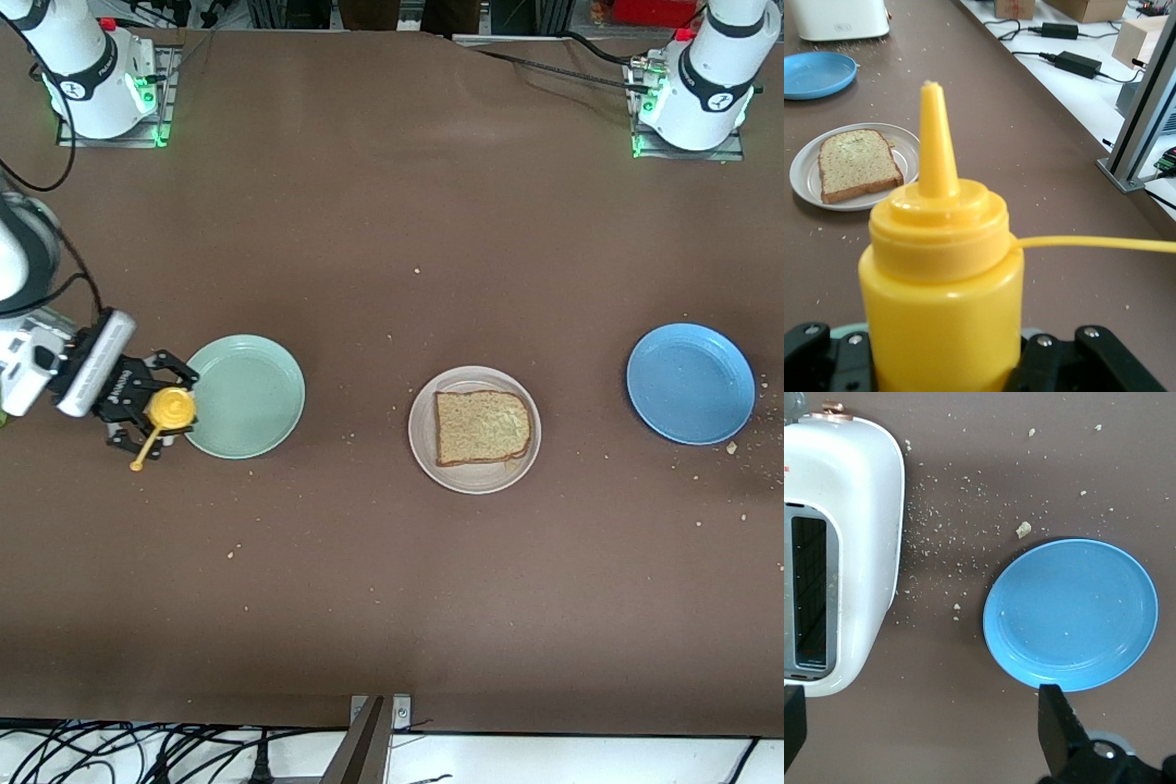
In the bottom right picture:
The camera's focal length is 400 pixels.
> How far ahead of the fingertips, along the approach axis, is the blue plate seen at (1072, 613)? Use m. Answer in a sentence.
Along the gripper's pointing direction, the blue plate seen at (1072, 613) lies ahead of the fingertips by 0.303 meters.
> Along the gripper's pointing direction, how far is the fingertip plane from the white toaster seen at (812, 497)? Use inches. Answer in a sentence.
Moving straight along its axis, the tool tip reaches the level of the white toaster seen at (812, 497) after 4.5 inches.
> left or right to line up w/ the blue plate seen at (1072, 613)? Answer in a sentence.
The blue plate seen at (1072, 613) is positioned to the gripper's right.
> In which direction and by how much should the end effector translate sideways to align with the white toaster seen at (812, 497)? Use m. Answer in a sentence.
Measured left/right from the fingertips, the white toaster seen at (812, 497) sits 0.084 meters to the left.
